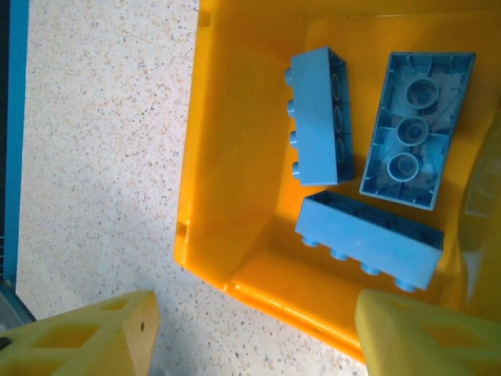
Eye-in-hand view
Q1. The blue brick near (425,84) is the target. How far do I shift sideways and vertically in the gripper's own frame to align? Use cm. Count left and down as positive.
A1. [-7.3, -5.6]

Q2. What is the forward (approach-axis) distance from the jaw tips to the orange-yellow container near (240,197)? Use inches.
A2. 3.1

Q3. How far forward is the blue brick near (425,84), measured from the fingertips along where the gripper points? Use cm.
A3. 7.0

